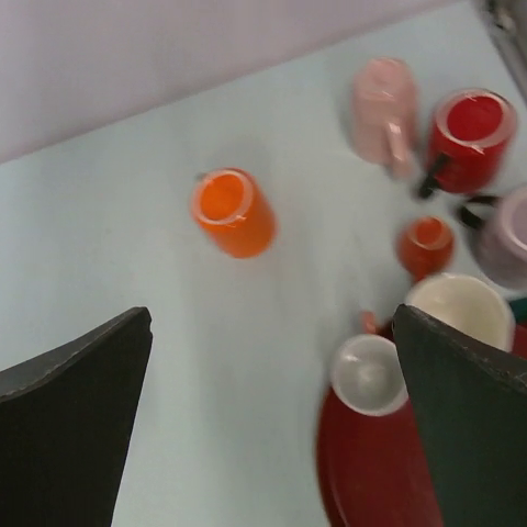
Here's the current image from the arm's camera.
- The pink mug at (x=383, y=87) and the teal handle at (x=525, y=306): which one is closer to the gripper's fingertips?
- the teal handle
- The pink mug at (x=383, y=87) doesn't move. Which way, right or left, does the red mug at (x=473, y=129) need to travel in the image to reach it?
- left
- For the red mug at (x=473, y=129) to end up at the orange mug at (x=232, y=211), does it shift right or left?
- left
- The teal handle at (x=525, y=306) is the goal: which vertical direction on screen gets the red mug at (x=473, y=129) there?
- down
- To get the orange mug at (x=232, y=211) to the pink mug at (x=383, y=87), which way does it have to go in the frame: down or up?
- up
